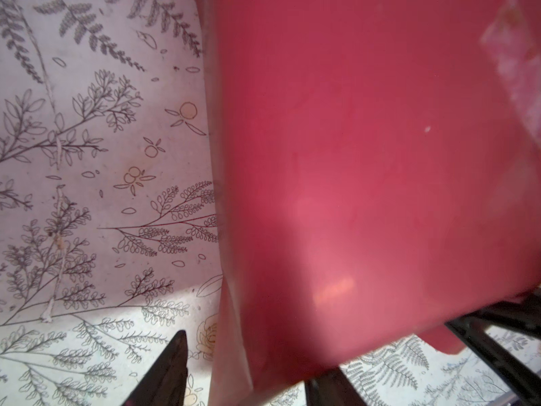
Q1. distance from camera to point (101, 161)? (Unit: centimetres)
A1. 10.3 centimeters

Q2. Is it point (56, 148) or point (506, 366) that's closer to the camera?
A2. Point (56, 148)

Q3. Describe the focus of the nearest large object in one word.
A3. Blurry

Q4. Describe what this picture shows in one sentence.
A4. A large, glossy red object fills much of the view above a pale surface printed with leafy branches, with dark gripper parts at the lower edge.

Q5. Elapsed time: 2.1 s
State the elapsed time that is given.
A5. 2.1 s

Q6. What distance is the bare floral table located at (35, 210) from the camera at? (Unit: centimetres)
A6. 9.3 centimeters

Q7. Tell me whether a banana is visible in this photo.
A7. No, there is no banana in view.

